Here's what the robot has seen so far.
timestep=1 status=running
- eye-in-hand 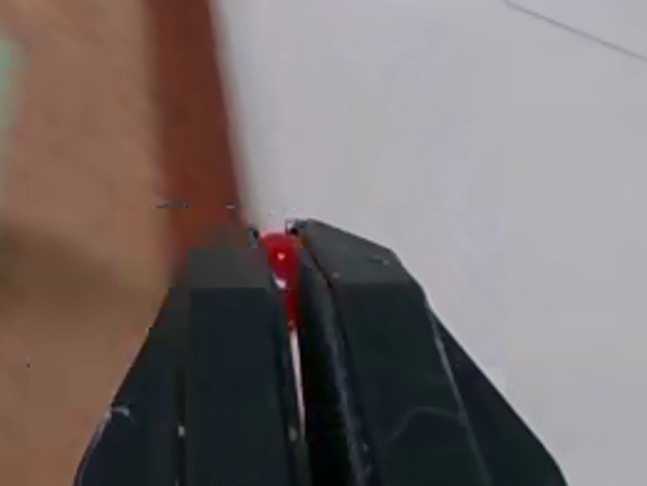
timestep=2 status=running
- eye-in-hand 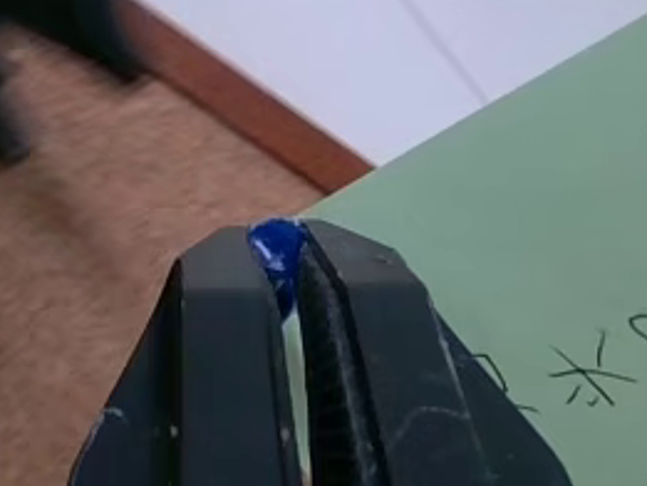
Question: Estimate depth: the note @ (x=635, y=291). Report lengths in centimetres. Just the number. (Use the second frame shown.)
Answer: 13.1

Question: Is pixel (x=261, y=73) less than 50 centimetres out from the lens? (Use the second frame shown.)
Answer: yes

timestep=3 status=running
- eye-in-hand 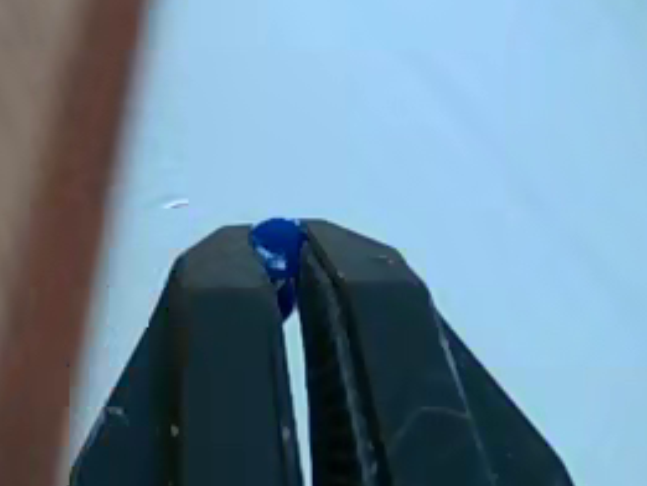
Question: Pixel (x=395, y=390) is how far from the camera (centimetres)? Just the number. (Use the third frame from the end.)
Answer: 7.1

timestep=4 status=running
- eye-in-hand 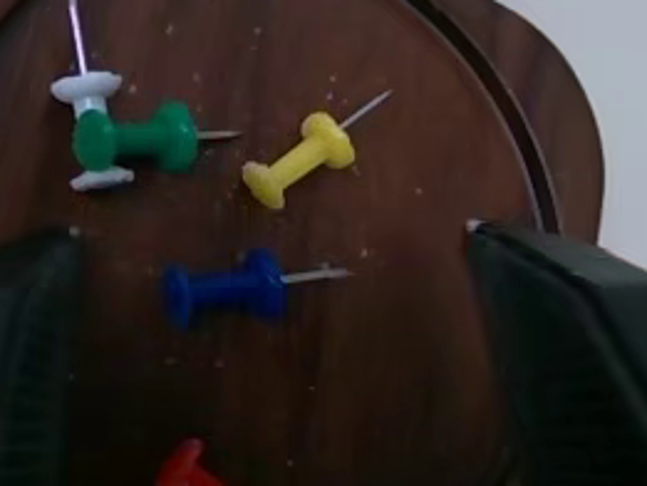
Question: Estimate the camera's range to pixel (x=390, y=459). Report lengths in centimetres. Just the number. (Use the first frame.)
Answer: 6.7

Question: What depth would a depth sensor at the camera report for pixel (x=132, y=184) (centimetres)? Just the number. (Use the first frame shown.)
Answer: 20.2

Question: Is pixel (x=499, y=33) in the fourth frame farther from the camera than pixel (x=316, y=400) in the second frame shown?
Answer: yes

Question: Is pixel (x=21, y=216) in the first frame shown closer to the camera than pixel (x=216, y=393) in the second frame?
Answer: no

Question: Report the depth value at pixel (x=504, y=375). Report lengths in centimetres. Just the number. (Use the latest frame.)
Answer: 10.6

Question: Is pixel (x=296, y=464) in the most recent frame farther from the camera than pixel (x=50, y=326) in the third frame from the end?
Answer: no

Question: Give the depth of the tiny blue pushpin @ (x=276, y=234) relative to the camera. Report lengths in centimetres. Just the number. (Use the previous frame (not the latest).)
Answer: 9.7

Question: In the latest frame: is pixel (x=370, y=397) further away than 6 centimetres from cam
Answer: yes

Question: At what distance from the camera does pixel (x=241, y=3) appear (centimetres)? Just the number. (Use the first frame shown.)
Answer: 26.9

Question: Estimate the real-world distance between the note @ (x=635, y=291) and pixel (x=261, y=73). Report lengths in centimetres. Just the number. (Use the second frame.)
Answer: 16.1

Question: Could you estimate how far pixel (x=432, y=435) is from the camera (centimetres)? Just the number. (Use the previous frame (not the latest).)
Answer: 6.8

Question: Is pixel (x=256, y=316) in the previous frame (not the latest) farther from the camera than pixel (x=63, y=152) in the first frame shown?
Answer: no

